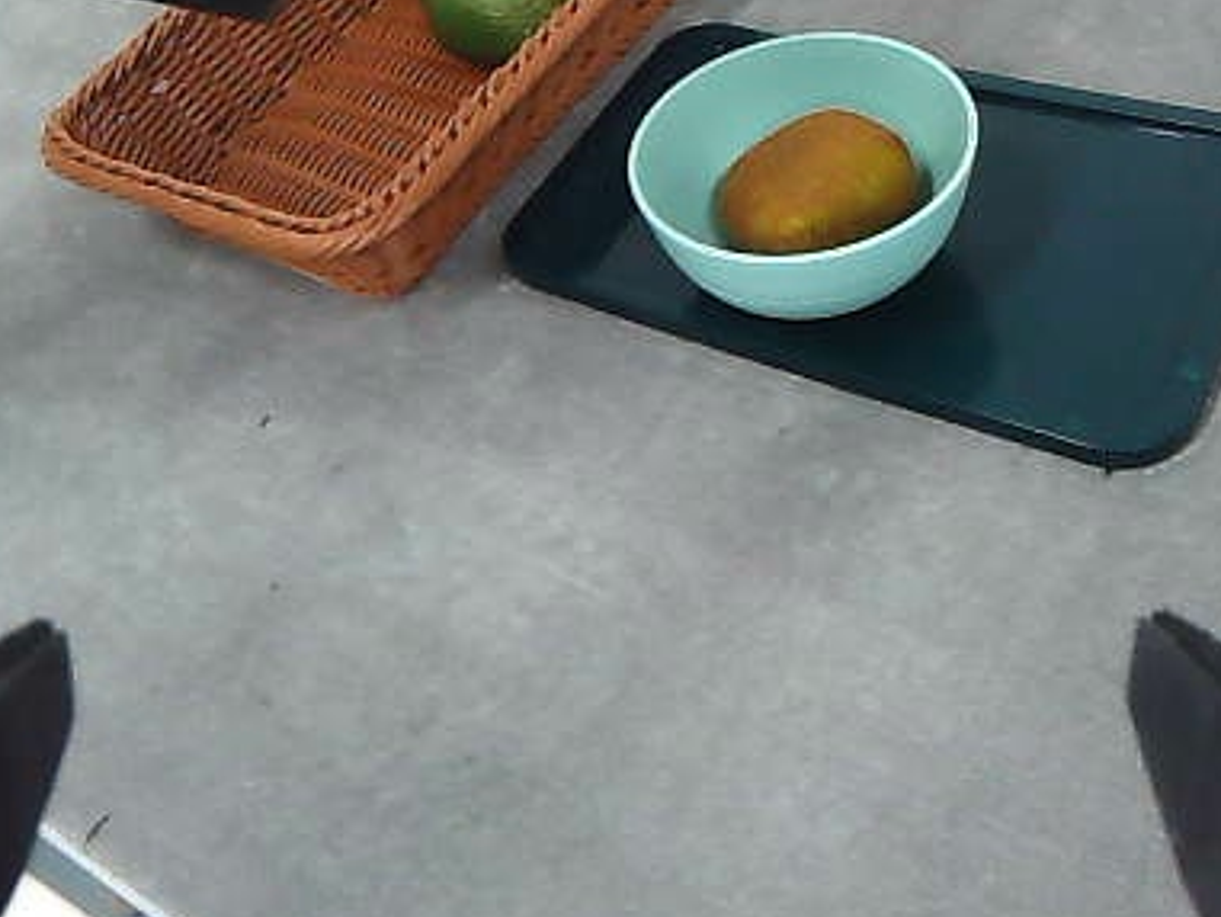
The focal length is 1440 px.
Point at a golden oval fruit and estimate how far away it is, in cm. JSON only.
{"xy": [822, 181], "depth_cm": 49.8}
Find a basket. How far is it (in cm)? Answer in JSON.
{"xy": [366, 81], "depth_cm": 66.4}
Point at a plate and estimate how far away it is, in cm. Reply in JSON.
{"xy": [1088, 274], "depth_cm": 50.0}
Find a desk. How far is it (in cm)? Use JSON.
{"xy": [607, 646], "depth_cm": 44.6}
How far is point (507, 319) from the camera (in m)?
0.554
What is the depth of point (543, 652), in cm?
45.0
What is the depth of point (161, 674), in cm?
47.6
